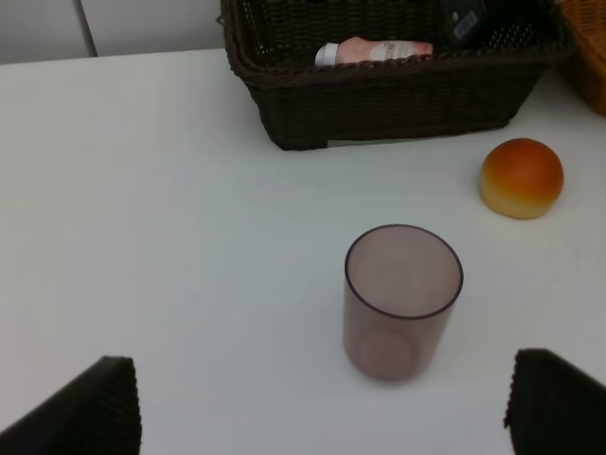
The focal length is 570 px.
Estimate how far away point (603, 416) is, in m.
0.089
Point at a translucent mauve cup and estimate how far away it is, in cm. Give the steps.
Pixel: (402, 270)
Endpoints: (401, 379), (404, 225)
Apparent size = √((404 - 401)² + (379 - 225)²) = 154 px
Physical size ≈ 10.2 cm
Distance from the camera = focal length · physical size / apparent size = 570 · 10.2 / 154 = 37.8 cm
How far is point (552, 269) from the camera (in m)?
0.451
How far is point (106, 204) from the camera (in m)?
0.495
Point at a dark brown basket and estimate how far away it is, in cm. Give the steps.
Pixel: (472, 89)
Endpoints: (236, 74), (541, 74)
Apparent size = 541 - 236 = 305 px
Physical size ≈ 25.2 cm
Distance from the camera = focal length · physical size / apparent size = 570 · 25.2 / 305 = 47.1 cm
